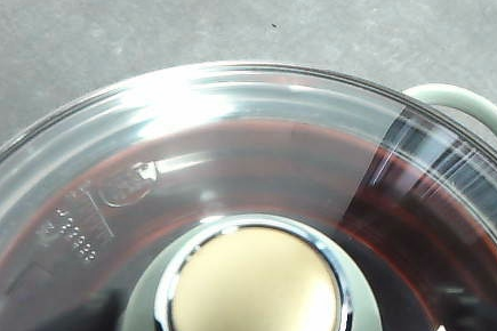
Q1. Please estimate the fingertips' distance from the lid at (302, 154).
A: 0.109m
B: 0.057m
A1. A

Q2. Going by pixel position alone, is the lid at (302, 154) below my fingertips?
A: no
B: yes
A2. A

